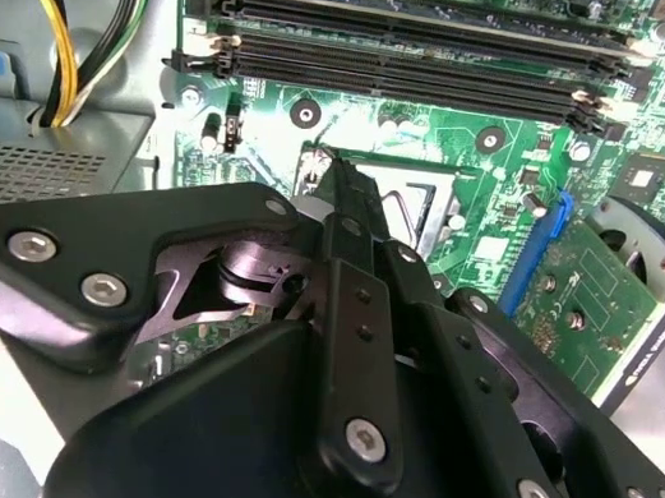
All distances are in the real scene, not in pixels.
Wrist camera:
d(the point at <652, 396>, the point at <568, 287>): 0.142 m.
farther item, the point at <257, 285> vs the point at <283, 40>: The point at <283, 40>.
shallower of the point at <329, 243> and the point at <652, 396>: The point at <329, 243>.
viewer distance to the point at <244, 198>: 0.111 m.
measured distance the point at <257, 285> to the point at <283, 40>: 0.098 m.
depth of the point at <568, 287>: 0.207 m.
